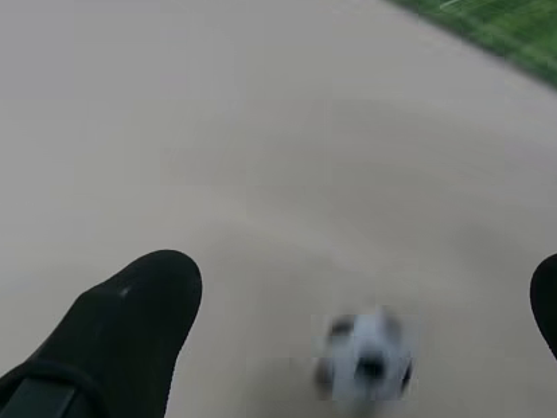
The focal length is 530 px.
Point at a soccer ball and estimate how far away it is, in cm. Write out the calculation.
Location: (363, 370)
Edge pixels: (363, 313), (363, 414)
Size in the image = 414 - 313 = 101 px
Physical size: about 2.3 cm
Depth = focal length * physical size / size in the image = 530 * 2.3 / 101 = 12.1 cm
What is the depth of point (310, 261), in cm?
14.2
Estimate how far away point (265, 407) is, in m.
0.113
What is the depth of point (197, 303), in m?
0.100
